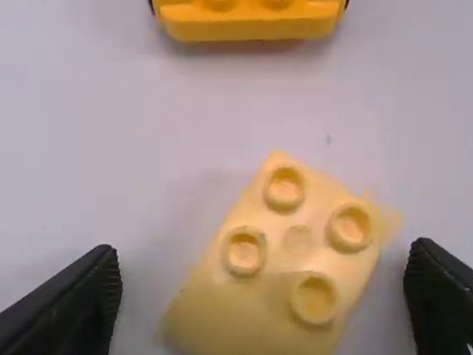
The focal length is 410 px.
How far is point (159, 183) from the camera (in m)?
0.113
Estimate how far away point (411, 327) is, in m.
0.094
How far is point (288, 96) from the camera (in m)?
0.126
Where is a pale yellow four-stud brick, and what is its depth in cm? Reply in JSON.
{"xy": [293, 244], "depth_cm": 8.7}
